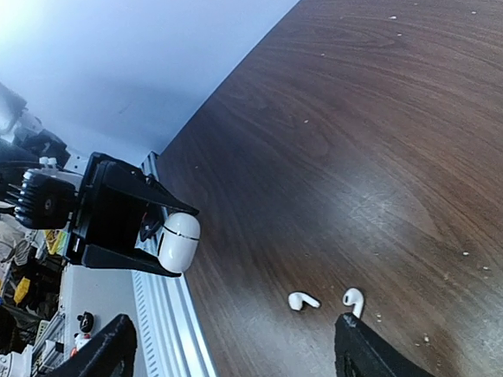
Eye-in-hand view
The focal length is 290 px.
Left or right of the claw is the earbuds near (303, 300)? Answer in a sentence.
To line up with the earbuds near (303, 300), the gripper must shift right.
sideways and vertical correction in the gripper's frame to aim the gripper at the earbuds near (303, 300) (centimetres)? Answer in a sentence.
In the gripper's own frame, pointing the fingers straight at the earbuds near (303, 300) calls for a shift of 7.0 cm to the right and 13.2 cm down.
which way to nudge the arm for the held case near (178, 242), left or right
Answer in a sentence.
In this image, the held case near (178, 242) sits on the gripper's left.
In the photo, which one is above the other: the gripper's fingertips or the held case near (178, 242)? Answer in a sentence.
In the photo, the held case near (178, 242) is above the gripper's fingertips.
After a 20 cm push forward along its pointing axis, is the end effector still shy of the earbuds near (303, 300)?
Nope
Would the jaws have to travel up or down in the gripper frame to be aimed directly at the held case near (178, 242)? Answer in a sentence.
To aim directly at the held case near (178, 242), the end effector must shift, in its own frame, down.
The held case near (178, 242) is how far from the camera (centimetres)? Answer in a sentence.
From where the picture was taken, the held case near (178, 242) is about 19.6 cm away.
